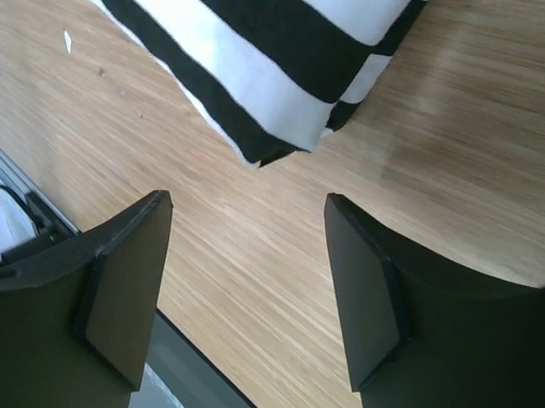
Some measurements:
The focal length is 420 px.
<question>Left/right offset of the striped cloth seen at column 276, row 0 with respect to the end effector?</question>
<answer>0.9 cm to the right.</answer>
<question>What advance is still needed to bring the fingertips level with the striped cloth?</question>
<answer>Approximately 2.9 cm.</answer>
